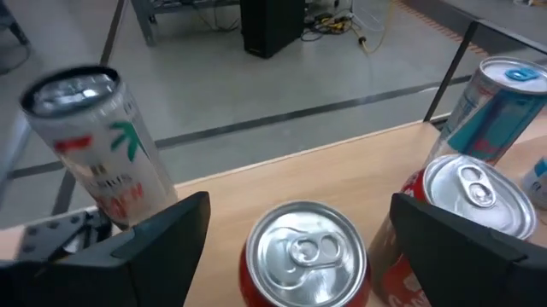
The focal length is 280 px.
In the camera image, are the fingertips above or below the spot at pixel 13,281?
The fingertips appear above the spot at pixel 13,281 in the camera image.
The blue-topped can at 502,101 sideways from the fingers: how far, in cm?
Roughly 15.6 cm to the right.
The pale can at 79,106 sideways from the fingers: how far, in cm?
Roughly 11.9 cm to the left.
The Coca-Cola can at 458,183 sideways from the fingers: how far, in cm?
Roughly 8.6 cm to the right.
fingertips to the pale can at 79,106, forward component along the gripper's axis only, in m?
Looks like 0.055 m.
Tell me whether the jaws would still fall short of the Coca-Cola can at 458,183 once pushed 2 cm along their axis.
yes
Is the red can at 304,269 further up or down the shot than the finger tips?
The red can at 304,269 is further down in the shot.
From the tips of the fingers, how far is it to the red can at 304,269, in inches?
It's 1.3 in.
